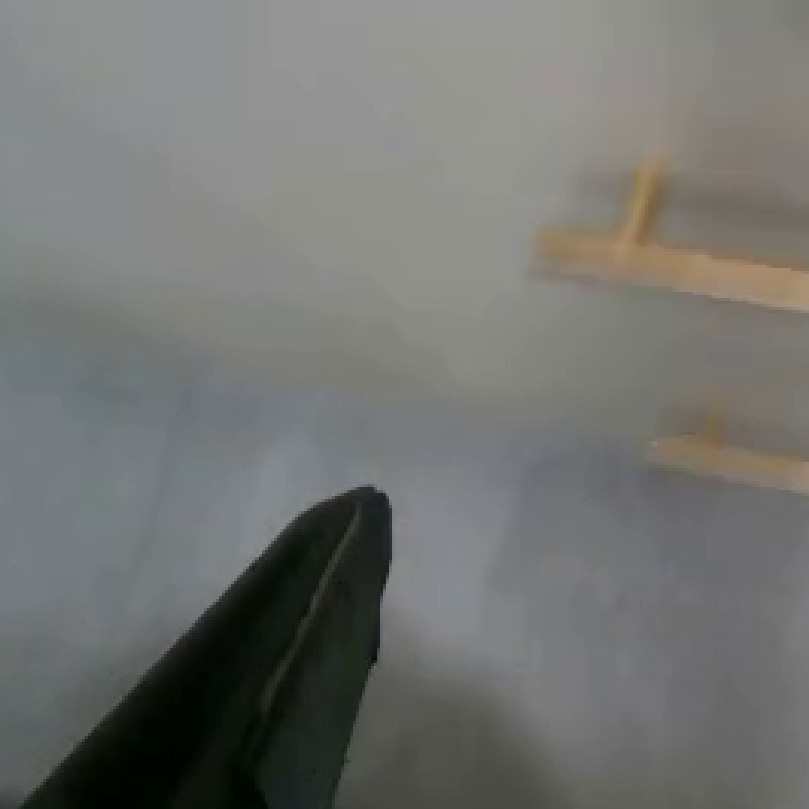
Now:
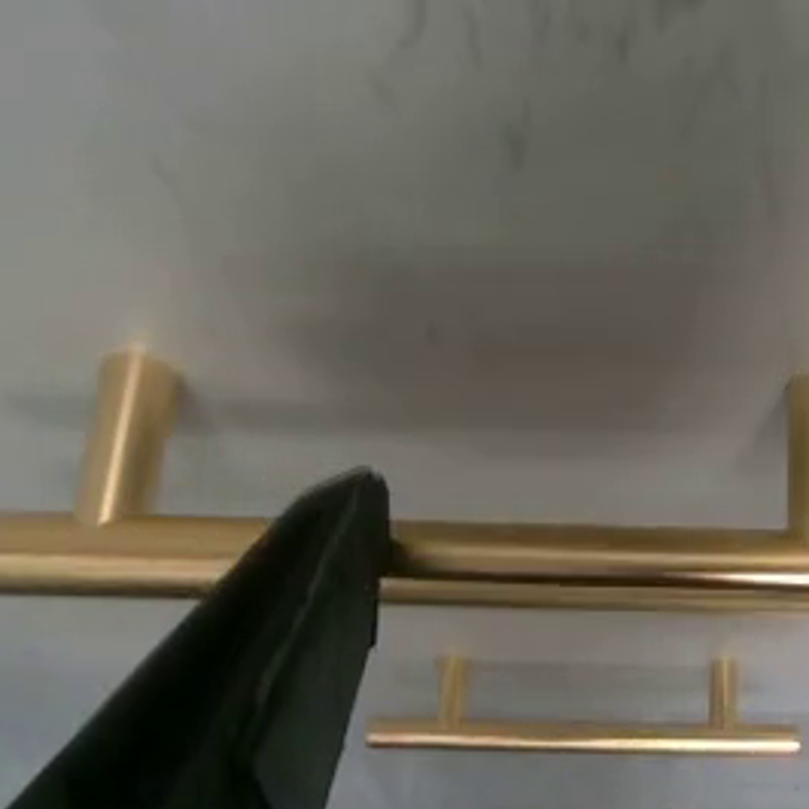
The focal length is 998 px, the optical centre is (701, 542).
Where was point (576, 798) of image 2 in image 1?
[759, 543]
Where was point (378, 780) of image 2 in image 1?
[616, 504]
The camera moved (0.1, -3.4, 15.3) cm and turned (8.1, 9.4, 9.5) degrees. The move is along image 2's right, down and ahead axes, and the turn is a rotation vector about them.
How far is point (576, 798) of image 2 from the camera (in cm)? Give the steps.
Same point in image 1: (759, 543)
Lens distortion: small
With the camera's turn undone = (759, 543) rotated by (-8.1, -9.4, -9.5) degrees = (606, 689)
Parallax in y = 689 - 798 = -109 px
Pixels from centre = 689 - 542 = 147 px
Depth = (focal length * move down - pixels from centre * move ahead) / parallax = (998 * (-3.4) - 147 * 15.3) / (-109) = (-3393.2 - 2249.1) / (-109) = -5642.3 / (-109) = 51.8 cm
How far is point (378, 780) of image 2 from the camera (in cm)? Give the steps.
Same point in image 1: (616, 504)
Lens distortion: small
With the camera's turn undone = (616, 504) rotated by (-8.1, -9.4, -9.5) degrees = (453, 675)
Parallax in y = 675 - 780 = -105 px
Pixels from centre = 675 - 542 = 133 px
Depth = (focal length * move down - pixels from centre * move ahead) / parallax = (998 * (-3.4) - 133 * 15.3) / (-105) = (-3393.2 - 2034.9) / (-105) = -5428.1 / (-105) = 51.7 cm
